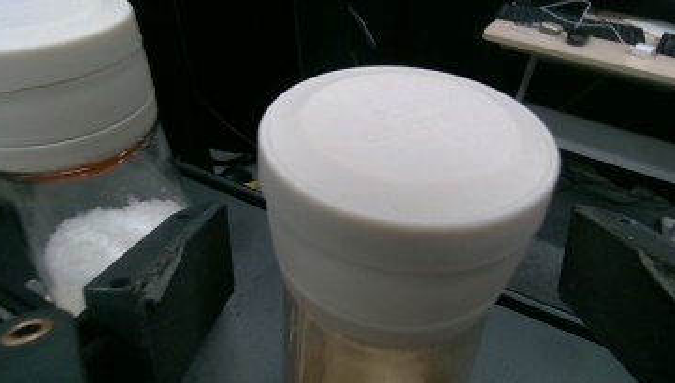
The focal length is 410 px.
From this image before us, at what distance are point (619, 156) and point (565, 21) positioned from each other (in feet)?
2.047

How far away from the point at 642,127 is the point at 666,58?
58.6 centimetres

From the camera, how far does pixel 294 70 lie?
5.593 ft

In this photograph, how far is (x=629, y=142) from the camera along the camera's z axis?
67.64 inches

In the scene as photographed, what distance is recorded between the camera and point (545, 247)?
57.64 inches

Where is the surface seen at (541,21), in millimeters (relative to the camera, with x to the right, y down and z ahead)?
(765, -639, 1479)

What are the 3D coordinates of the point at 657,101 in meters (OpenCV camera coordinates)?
(1.405, -0.395, 1.699)

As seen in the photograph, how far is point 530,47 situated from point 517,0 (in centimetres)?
54.1

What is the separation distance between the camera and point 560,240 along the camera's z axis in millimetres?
1498

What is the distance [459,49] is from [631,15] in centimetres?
73.7

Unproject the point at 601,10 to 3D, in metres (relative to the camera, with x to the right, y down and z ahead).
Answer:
(1.084, -0.747, 1.605)

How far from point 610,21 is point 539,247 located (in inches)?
35.78

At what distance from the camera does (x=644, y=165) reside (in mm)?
1613

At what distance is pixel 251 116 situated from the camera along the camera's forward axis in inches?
65.14

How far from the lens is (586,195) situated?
172.7 centimetres

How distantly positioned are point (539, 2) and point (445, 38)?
1.564 ft

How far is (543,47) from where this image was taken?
4.356ft

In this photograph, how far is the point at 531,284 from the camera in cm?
132.6
